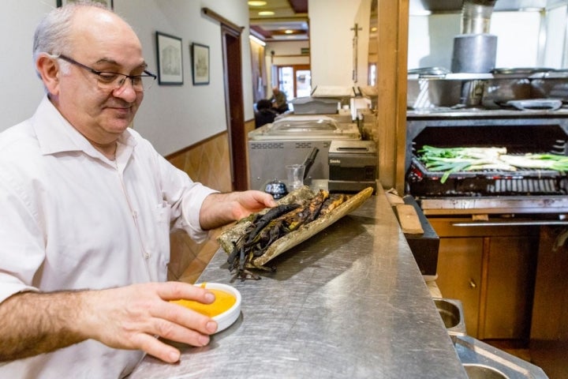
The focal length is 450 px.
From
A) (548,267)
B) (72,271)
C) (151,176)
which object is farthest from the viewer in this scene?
(548,267)

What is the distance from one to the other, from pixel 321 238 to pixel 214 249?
3.13m

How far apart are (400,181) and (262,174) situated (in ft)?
3.10

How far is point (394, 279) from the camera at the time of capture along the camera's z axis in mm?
1061

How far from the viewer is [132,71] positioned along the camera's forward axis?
4.38 feet

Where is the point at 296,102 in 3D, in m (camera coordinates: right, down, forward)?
(0.12, -0.86, 4.41)

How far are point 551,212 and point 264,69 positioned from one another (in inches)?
453

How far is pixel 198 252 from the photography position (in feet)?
13.8

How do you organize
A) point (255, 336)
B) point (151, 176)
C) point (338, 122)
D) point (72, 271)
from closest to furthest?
1. point (255, 336)
2. point (72, 271)
3. point (151, 176)
4. point (338, 122)

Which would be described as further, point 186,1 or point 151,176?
point 186,1

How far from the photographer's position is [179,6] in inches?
148

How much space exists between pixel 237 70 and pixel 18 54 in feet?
13.5

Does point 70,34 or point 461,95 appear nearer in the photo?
point 70,34

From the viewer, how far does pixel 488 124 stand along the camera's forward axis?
8.27ft

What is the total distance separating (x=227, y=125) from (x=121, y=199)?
4.26 metres

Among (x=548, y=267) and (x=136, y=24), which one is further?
(x=136, y=24)

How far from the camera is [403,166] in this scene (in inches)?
83.0

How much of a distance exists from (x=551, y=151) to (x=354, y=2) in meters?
3.44

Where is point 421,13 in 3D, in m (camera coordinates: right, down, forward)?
(1.06, -1.36, 3.45)

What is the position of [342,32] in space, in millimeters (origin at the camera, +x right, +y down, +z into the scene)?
(736, -1961, 5598)

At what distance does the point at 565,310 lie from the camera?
7.28 ft

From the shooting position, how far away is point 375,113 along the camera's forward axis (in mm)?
2215

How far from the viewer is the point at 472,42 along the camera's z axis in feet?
10.0
